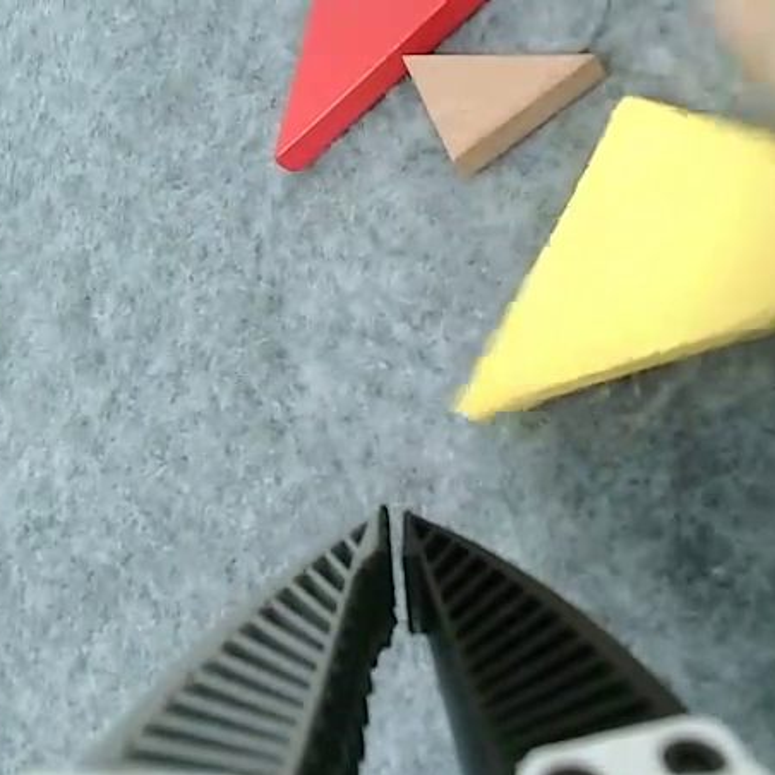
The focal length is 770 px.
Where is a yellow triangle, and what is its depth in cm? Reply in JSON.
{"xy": [710, 232], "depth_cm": 13.5}
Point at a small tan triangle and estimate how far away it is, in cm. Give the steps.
Position in the image: (486, 102)
Opposite edges: (432, 118), (558, 55)
Size in pixels = √((558 - 432)² + (118 - 55)²) = 141 px
Physical size ≈ 3.0 cm
Depth = focal length × physical size / size in pixels = 770 × 3.0 / 141 = 16.4 cm
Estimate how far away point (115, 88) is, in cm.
24.2
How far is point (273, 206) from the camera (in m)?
0.202
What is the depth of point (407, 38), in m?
0.179
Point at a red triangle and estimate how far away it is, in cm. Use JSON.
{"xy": [355, 47], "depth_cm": 18.6}
